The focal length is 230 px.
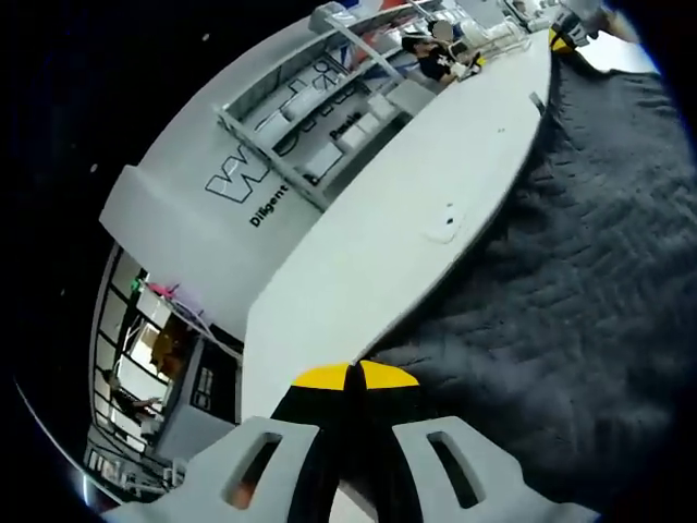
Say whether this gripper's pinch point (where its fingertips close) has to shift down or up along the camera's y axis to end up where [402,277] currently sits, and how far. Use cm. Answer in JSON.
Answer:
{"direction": "up", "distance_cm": 3.2}

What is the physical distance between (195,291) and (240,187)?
3.876 feet

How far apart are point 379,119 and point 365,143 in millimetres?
400

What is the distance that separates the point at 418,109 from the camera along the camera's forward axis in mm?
1285

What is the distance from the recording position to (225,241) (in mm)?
2137

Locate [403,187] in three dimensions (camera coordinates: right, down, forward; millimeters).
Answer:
(102, -148, 440)

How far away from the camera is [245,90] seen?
140.2 centimetres

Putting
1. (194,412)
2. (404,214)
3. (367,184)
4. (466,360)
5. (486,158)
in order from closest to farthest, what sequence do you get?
(466,360) < (486,158) < (404,214) < (367,184) < (194,412)

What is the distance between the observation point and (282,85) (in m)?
1.98

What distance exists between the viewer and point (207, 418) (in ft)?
3.90

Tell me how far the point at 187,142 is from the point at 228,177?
0.68 meters

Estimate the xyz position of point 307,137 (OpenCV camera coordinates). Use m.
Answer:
(-0.491, -1.350, 2.235)

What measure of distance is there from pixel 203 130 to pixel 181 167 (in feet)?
1.51

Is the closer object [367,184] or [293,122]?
[367,184]

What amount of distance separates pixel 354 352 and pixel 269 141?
2152mm

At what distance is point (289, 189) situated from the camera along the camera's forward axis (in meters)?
2.30

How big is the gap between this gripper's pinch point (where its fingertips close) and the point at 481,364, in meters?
0.09

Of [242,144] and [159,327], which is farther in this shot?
[159,327]

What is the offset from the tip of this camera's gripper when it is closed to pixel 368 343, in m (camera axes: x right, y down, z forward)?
(0.020, 0.039, 0.116)

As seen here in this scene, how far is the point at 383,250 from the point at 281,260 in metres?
2.23

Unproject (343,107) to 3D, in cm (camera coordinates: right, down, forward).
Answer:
(-10.6, -180.7, 227.5)

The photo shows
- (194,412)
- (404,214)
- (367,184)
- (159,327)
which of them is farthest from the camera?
(159,327)

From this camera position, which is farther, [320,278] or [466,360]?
[320,278]

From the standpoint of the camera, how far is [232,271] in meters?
2.20

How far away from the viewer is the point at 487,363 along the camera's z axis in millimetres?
128

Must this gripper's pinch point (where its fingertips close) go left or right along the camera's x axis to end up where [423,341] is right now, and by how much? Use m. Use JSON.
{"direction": "right", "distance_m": 0.062}

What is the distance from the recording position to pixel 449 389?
0.13m
